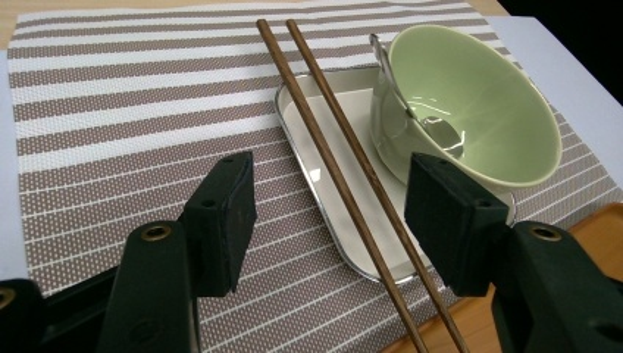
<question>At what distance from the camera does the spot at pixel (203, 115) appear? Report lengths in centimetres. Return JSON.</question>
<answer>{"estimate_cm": 20.8}</answer>
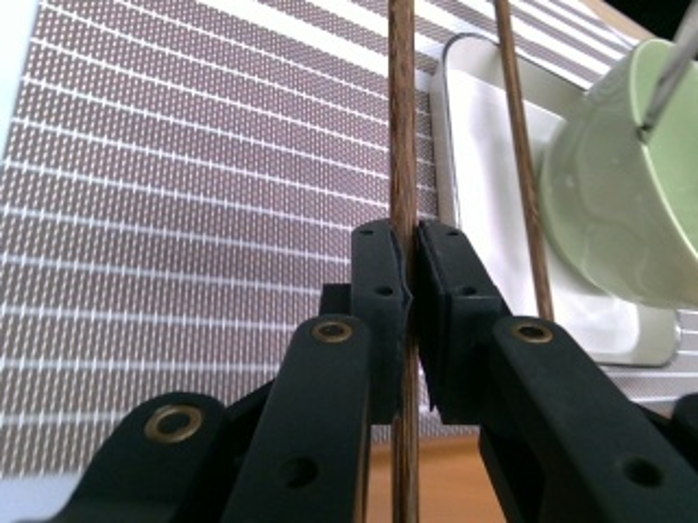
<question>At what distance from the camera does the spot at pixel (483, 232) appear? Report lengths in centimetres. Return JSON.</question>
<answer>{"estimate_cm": 20.3}</answer>
